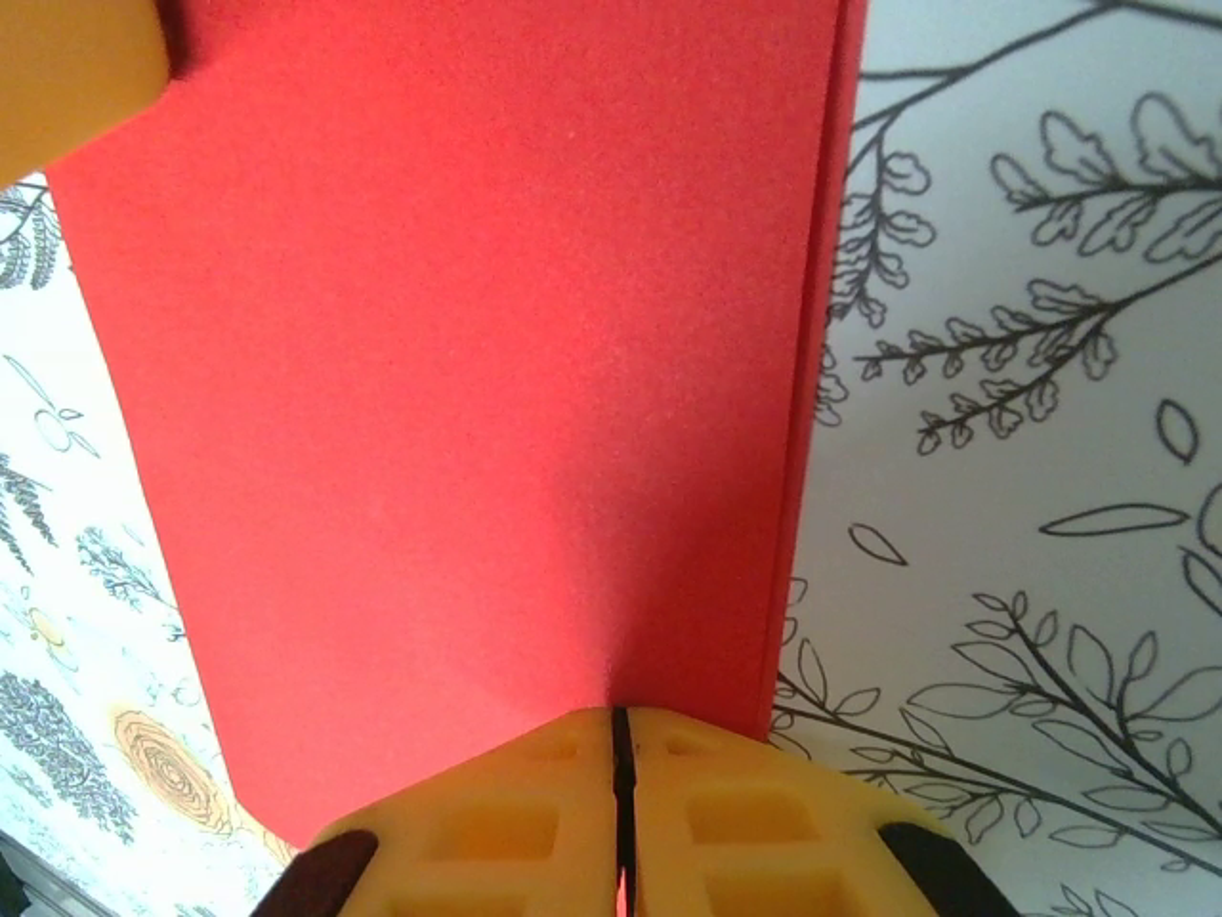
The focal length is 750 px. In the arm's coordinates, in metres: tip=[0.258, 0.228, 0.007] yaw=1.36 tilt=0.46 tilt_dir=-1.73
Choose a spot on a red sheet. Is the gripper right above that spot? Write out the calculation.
Red sheet: at (443, 276)
Spot straight below the gripper: (627, 740)
Gap right in the image ~ -0.017 m
Gap up in the image ~ 0.058 m
Image right, in the arm's axes = (cos(yaw), sin(yaw)) = (cos(1.36), sin(1.36)) = (0.209, 0.978)
Image up, in the arm's axes = (-sin(yaw), cos(yaw)) = (-0.978, 0.209)
Move = gap right * image right + gap up * image up = -0.017 * (0.209, 0.978) + 0.058 * (-0.978, 0.209) = (-0.060, -0.005) m
New position = tip + move = (0.258, 0.228) + (-0.060, -0.005) = (0.198, 0.223) m
Length of the move = sqrt((-0.060)**2 + (-0.005)**2) = 0.060 m
Lined up (within 0.02 m)? 0.060 >= 0.02, so no
